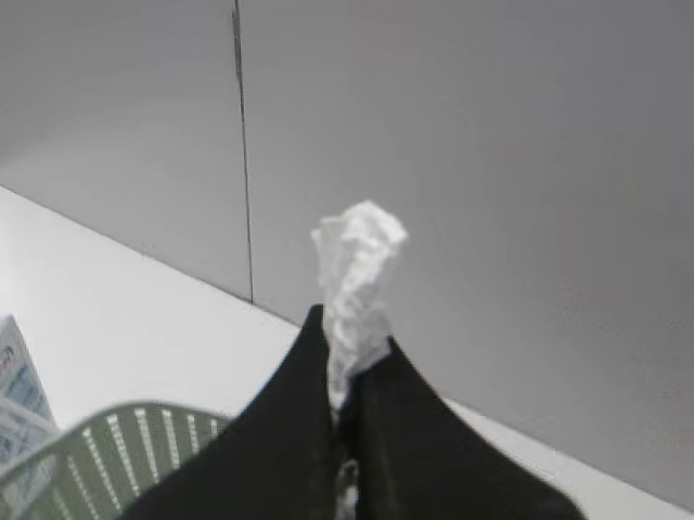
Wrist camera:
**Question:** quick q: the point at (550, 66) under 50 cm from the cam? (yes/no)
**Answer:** Yes.

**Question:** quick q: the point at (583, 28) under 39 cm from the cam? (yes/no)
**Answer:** Yes.

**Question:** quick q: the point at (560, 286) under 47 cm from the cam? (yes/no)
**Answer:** Yes.

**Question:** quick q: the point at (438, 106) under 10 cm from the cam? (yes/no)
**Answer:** No.

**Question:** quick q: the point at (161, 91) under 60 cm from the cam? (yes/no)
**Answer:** Yes.

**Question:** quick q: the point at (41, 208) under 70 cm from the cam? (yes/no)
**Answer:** Yes.

